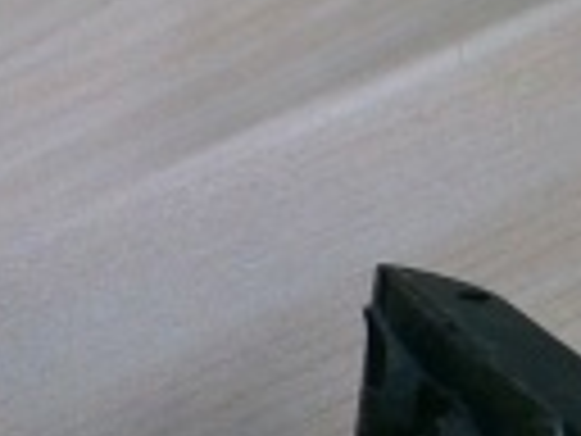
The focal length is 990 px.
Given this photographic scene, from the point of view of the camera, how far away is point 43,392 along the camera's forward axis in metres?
0.137

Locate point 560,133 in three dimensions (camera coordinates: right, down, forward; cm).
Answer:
(4.1, -1.3, 17.6)

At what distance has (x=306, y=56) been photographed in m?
0.174

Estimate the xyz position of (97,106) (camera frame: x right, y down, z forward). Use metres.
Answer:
(-0.032, -0.018, 0.162)

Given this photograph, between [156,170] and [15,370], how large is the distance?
4.0 cm

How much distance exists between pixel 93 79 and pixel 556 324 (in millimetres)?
81

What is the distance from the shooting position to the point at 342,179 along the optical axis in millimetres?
164

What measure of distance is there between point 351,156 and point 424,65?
0.023 metres

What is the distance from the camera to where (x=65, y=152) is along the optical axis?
15.7cm

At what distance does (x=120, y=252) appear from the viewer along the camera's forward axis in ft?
0.492

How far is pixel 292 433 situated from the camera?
0.465ft

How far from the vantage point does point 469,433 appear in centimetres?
8.7

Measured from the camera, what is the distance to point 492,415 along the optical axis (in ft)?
0.276

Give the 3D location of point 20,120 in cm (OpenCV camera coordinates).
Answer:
(-4.4, -1.6, 15.8)

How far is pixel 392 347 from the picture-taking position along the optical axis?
100mm
